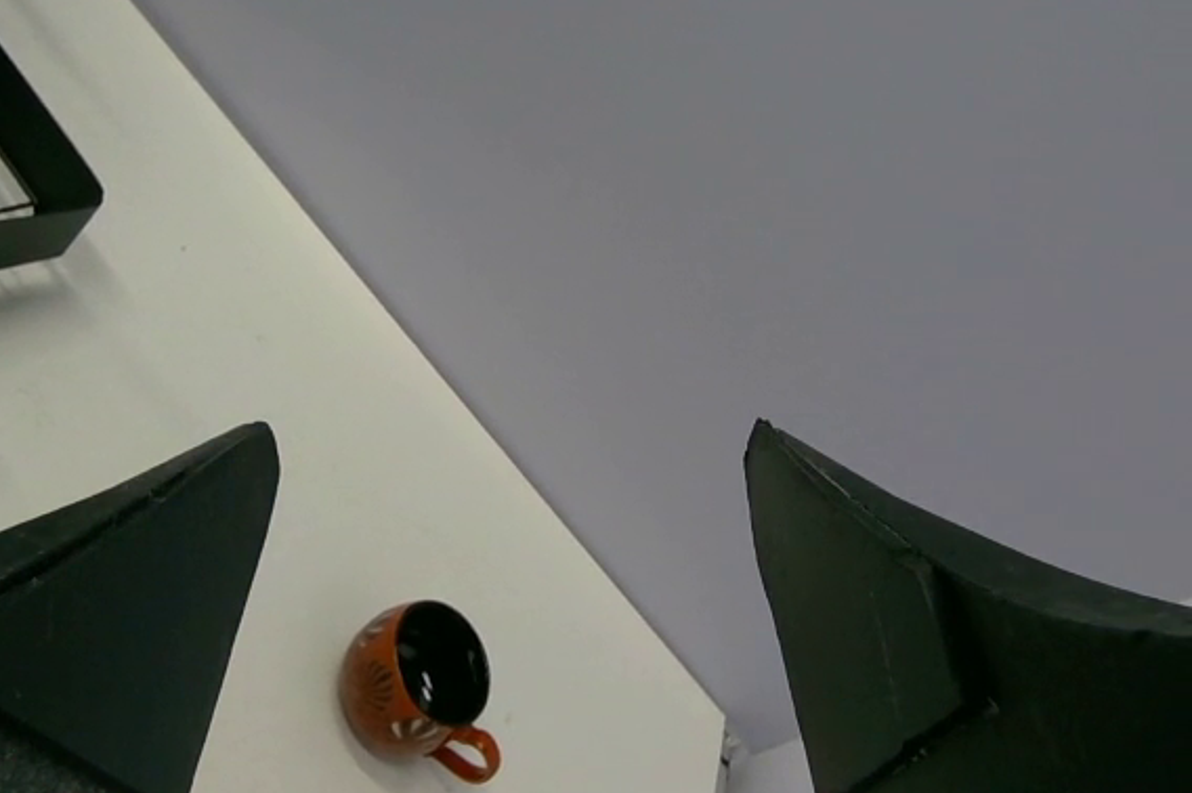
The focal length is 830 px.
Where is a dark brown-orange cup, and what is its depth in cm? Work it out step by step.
Position in the image: (401, 701)
Opposite edges: (404, 605), (423, 753)
Span in pixels = sqrt((423 - 404)^2 + (753 - 605)^2) = 149 px
Physical span: about 8.0 cm
Distance = focal length * physical span / span in pixels = 830 * 8.0 / 149 = 44.6 cm
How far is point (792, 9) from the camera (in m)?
0.541
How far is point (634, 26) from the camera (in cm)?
57.6
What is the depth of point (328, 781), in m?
0.445
